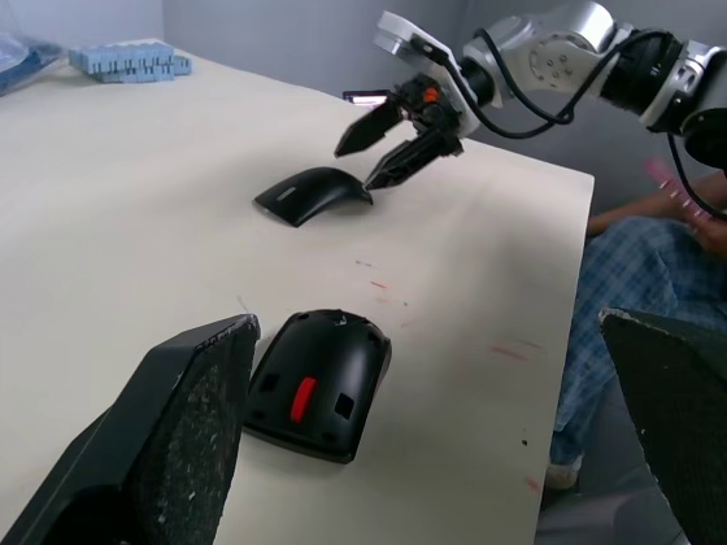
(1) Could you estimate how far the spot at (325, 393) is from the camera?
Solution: 0.228 m
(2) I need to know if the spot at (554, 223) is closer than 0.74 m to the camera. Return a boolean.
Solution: true
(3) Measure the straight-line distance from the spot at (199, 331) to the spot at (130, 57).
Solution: 0.680 m
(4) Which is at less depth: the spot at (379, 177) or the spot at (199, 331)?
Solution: the spot at (199, 331)
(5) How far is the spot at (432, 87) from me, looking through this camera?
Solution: 0.419 m
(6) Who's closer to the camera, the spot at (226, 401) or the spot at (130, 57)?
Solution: the spot at (226, 401)
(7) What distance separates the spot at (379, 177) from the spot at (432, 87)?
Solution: 0.085 m
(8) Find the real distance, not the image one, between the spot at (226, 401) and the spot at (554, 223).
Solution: 0.490 m
